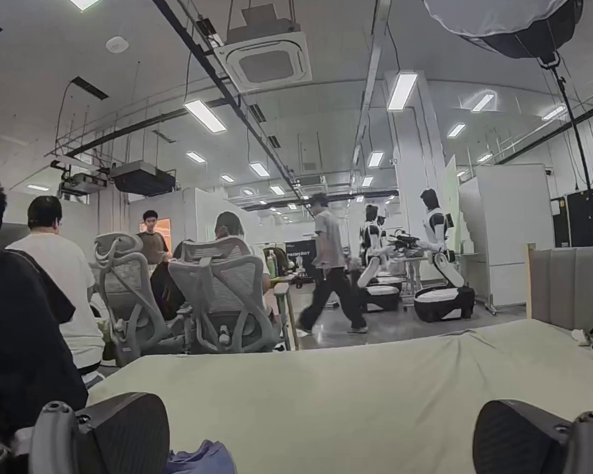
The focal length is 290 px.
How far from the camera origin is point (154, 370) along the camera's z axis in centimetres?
105.2

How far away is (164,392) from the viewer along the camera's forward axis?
32.87 inches

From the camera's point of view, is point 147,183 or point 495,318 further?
point 147,183

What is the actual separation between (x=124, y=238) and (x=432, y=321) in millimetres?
3039

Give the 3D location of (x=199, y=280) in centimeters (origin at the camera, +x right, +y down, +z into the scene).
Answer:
(-48.7, 20.9, 136.4)

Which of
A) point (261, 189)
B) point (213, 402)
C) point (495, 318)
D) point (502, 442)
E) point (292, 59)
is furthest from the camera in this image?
point (261, 189)

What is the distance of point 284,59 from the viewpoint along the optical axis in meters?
3.014

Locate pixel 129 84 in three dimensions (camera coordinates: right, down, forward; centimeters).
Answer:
(-334.1, -309.4, 463.4)

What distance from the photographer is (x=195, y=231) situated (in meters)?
6.163

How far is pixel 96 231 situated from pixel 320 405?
25.314 feet

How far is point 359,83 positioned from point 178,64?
12.466 ft

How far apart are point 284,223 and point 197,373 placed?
6.691 m

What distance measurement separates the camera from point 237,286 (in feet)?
4.607

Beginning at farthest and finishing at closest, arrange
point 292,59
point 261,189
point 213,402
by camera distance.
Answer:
1. point 261,189
2. point 292,59
3. point 213,402

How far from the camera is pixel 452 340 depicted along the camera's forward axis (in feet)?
3.372

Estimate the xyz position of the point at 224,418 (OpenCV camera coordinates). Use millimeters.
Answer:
(-208, 487, 661)

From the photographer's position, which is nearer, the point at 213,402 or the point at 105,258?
the point at 213,402

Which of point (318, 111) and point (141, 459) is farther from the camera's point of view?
point (318, 111)

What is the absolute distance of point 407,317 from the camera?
3.290 m

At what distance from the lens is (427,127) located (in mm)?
5602

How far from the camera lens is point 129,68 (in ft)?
13.933

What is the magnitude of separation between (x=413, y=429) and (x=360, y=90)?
6754 mm

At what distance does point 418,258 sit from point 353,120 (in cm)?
455.5
